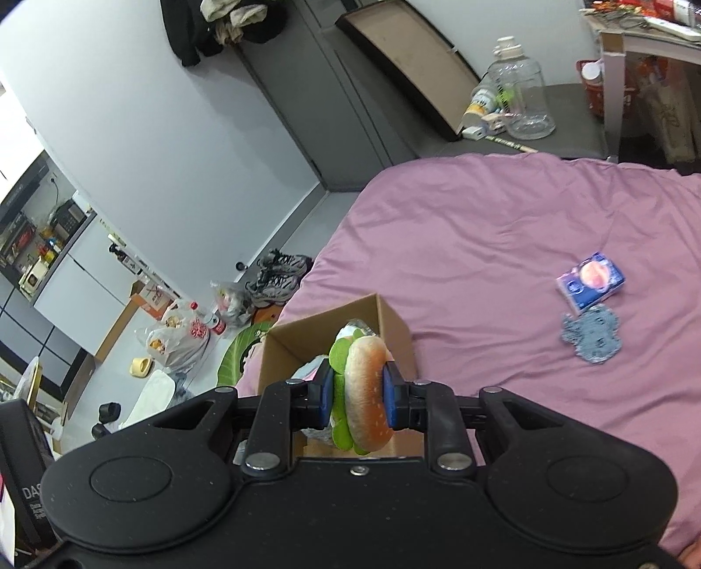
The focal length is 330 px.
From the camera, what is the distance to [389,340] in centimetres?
31.2

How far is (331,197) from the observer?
1.734m

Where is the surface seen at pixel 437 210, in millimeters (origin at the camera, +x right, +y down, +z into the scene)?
(127, -127, 518)

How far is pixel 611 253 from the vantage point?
32.1 centimetres

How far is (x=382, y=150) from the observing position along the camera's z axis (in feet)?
4.446

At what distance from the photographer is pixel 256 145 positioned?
1.419m

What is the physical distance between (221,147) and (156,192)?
0.363 m

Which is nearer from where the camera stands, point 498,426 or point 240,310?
point 498,426

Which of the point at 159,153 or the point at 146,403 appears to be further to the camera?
the point at 146,403

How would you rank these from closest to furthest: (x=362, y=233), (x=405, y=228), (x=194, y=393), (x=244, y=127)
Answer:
(x=405, y=228)
(x=362, y=233)
(x=194, y=393)
(x=244, y=127)

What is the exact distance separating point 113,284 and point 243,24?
2045mm

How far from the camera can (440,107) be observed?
690 mm

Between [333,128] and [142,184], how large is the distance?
2.896ft

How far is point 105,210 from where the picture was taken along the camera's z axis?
0.961 metres

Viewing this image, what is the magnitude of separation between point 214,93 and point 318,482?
5.225ft

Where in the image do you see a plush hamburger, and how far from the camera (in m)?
[366, 394], 0.117 m

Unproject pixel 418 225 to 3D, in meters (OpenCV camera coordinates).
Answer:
(0.094, -0.101, 0.517)

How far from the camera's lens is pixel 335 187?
174.6 cm
